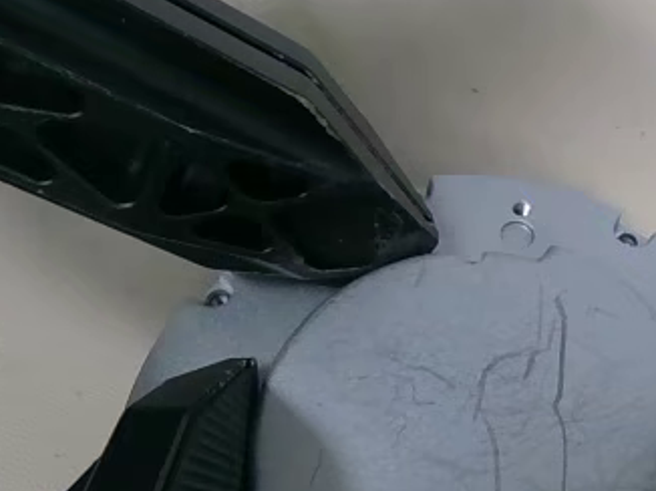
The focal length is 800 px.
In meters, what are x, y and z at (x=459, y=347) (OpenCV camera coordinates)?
(0.016, 0.013, 0.098)

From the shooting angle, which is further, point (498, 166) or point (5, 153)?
point (498, 166)

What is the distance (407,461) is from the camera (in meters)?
0.091

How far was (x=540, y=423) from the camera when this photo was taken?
0.302ft

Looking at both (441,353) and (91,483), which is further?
(441,353)

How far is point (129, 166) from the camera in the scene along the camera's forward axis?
0.092 metres

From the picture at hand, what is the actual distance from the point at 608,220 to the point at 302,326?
4.6 cm

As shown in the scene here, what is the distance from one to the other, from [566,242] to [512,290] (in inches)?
0.49

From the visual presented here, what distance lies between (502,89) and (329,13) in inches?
1.68

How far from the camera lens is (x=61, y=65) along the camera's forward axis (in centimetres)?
8.1

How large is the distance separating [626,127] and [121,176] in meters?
0.101

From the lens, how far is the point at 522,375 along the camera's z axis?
0.095m

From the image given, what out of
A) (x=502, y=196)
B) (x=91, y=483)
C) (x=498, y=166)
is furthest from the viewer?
(x=498, y=166)

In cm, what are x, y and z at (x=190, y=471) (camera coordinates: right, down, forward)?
(-1.3, 2.1, 7.4)

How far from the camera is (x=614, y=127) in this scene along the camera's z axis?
0.499ft

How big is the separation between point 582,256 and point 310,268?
0.036 m

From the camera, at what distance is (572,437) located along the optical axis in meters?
0.091

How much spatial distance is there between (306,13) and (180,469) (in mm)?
127

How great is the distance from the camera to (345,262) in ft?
0.343

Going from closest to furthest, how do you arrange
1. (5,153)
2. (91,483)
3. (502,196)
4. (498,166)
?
(91,483) < (5,153) < (502,196) < (498,166)

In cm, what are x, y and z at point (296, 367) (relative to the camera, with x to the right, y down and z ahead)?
(-0.4, 1.5, 9.8)

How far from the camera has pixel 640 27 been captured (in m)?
0.167
